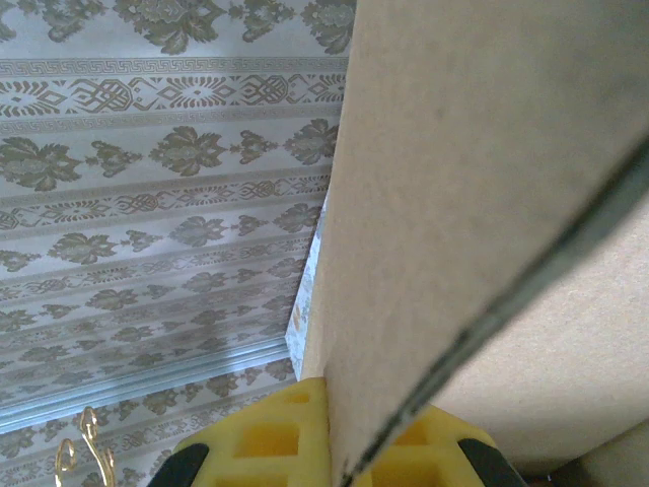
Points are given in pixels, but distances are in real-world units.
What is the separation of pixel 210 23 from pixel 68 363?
684 mm

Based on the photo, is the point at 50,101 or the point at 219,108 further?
the point at 219,108

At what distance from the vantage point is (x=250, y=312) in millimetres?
785

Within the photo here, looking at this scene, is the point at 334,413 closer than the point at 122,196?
Yes

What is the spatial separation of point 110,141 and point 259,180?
161mm

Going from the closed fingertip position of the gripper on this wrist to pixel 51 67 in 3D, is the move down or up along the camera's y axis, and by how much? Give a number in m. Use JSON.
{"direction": "up", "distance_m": 0.165}

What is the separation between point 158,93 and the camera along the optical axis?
33.4cm

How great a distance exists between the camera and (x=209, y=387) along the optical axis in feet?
2.944

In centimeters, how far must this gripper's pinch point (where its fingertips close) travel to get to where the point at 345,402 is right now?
2.2

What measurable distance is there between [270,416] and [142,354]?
0.821 metres

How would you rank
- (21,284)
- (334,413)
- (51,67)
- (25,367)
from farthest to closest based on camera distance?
(25,367) → (21,284) → (51,67) → (334,413)

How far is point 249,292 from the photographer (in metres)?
0.709

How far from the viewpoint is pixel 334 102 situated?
1.322 feet

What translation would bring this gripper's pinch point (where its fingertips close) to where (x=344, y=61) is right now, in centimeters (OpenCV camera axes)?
(1.4, -20.4, 27.1)

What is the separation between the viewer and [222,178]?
44.3 centimetres

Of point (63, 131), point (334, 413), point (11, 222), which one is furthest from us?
point (11, 222)

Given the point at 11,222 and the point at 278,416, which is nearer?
the point at 278,416

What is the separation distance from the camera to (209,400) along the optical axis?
0.882 m

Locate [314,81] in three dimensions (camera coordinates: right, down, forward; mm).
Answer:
(-12, -153, 374)

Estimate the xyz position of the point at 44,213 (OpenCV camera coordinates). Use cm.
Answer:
(-29.2, -3.0, 40.3)

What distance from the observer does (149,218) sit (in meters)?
0.463

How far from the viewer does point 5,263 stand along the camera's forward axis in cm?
44.6

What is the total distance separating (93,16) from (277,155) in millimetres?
209

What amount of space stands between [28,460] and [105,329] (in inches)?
14.28

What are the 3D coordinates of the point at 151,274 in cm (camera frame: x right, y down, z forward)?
(-25.0, 4.4, 56.1)

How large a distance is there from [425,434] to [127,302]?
2.069 ft

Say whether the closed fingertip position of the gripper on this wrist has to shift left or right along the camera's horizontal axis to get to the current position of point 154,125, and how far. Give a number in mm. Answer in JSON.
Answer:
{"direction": "left", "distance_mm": 159}
